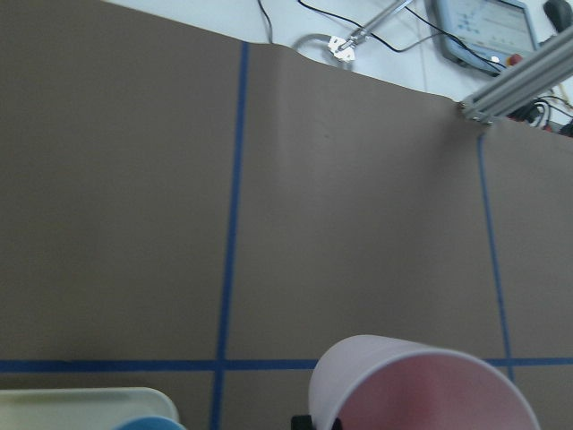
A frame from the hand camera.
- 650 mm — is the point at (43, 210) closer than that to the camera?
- Yes.
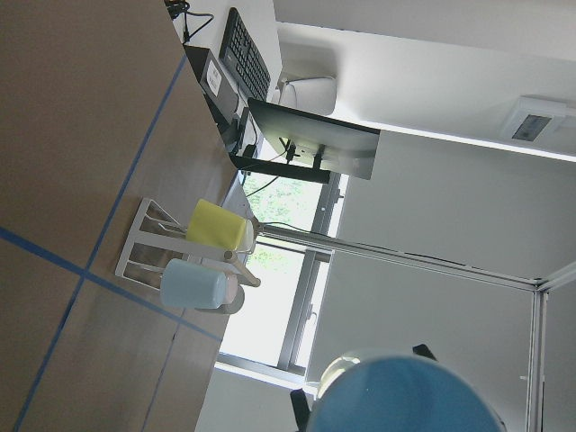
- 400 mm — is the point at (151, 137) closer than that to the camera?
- No.
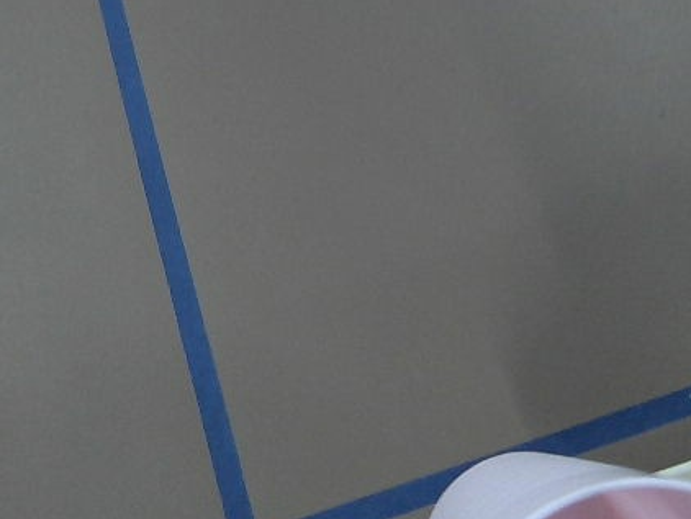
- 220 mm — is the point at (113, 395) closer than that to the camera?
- No.
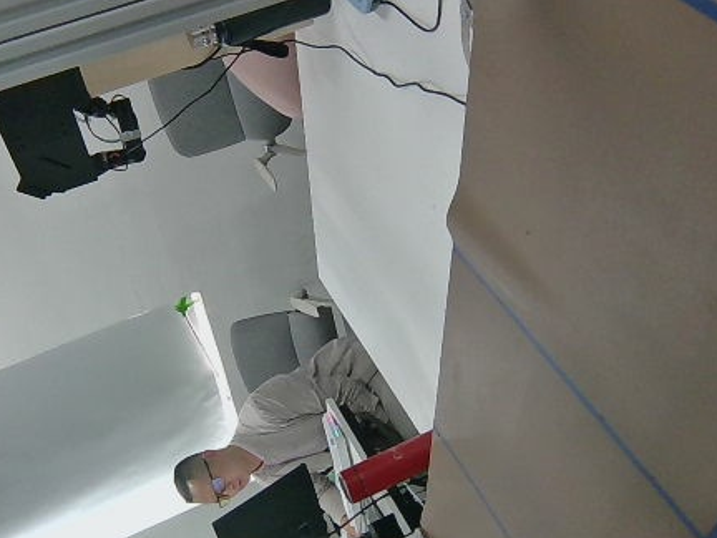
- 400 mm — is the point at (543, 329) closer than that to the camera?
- No.
